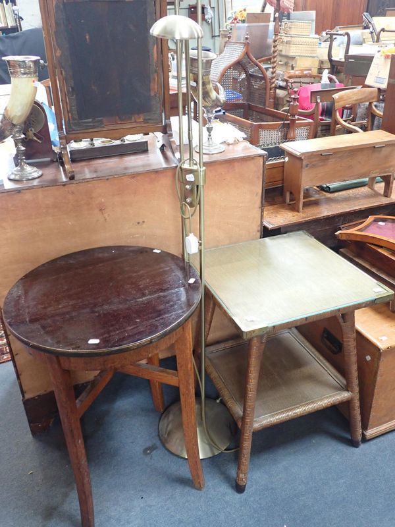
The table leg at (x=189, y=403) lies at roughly 2.1 m from the camera.
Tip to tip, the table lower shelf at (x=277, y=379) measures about 0.5 m.
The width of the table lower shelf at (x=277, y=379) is 0.4 m.
